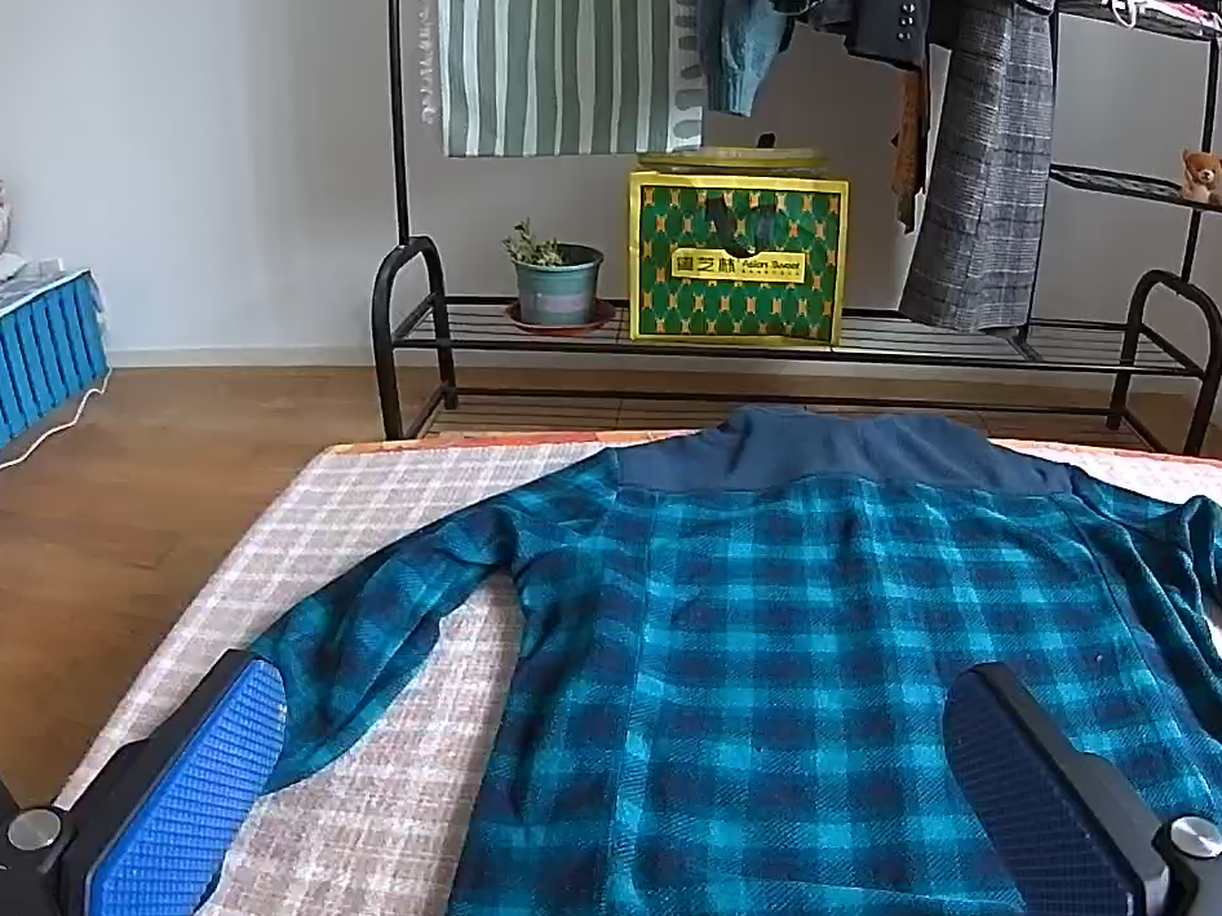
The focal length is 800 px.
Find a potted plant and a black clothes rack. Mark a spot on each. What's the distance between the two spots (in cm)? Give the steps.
Potted plant: pixel (556, 275), depth ~ 129.1 cm
Black clothes rack: pixel (1023, 352), depth ~ 127.7 cm
Offset in the image plane ~ 82.6 cm
Depth offset = 129.1 - 127.7 = 1.4 cm
Straight-line distance = sqrt(offset in the image plane**2 + depth offset**2) = sqrt(82.6**2 + 1.4**2) = 82.6 cm
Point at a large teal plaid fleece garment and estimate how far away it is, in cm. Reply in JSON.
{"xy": [729, 888], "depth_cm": 34.7}
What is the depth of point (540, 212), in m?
1.610
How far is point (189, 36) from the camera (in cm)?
152.6
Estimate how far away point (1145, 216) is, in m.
1.474
